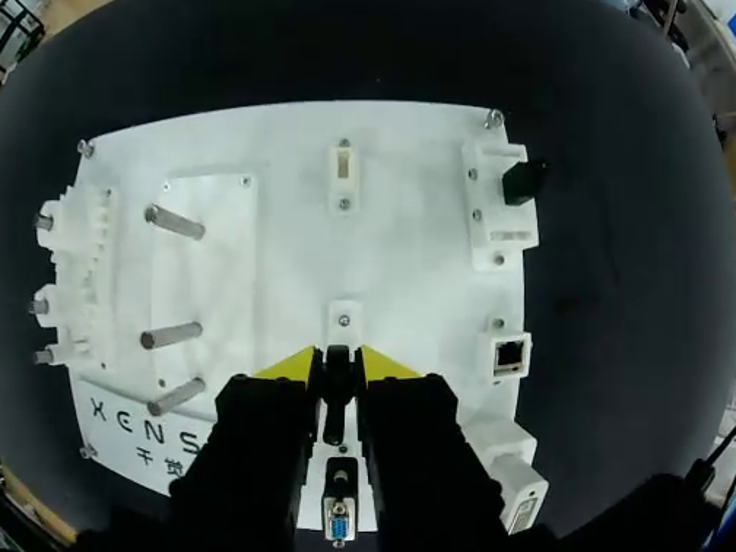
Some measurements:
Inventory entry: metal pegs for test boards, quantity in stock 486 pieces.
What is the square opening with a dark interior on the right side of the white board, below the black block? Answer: An Ethernet socket
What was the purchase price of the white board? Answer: The photo cannot show that
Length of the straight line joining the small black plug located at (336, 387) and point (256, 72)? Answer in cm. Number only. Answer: 18.4
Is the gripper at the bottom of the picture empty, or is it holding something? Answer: Holding a black object
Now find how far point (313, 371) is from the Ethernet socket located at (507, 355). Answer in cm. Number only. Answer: 9.2
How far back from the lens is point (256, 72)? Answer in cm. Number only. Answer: 15.5
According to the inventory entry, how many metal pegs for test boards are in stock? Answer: The inventory entry lists 486 pieces in stock.
